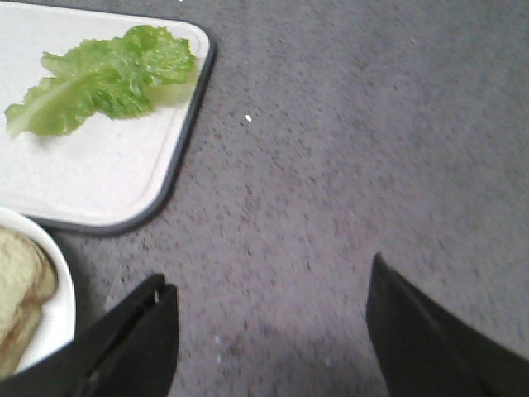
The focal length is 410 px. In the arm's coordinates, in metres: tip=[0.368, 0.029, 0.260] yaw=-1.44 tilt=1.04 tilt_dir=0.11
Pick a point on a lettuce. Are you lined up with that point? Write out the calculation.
Lettuce: at (98, 78)
Going straight down, the gripper lands: below the picture
Gap right in the picture ≈ -0.139 m
Gap up in the picture ≈ 0.243 m
Picture right, in the arm's axes = (cos(yaw), sin(yaw)) = (cos(-1.44), sin(-1.44)) = (0.130, -0.991)
Picture up, in the arm's axes = (-sin(yaw), cos(yaw)) = (0.991, 0.130)
Move = gap right × picture right + gap up × picture up = -0.139 × (0.130, -0.991) + 0.243 × (0.991, 0.130) = (0.223, 0.169) m
Goal = tip + move = (0.368, 0.029) + (0.223, 0.169) = (0.591, 0.198) m
Length of the move = √(0.223² + 0.169²) = 0.280 m
Lined up (within 0.02 m)? 0.280 ≥ 0.02, so no
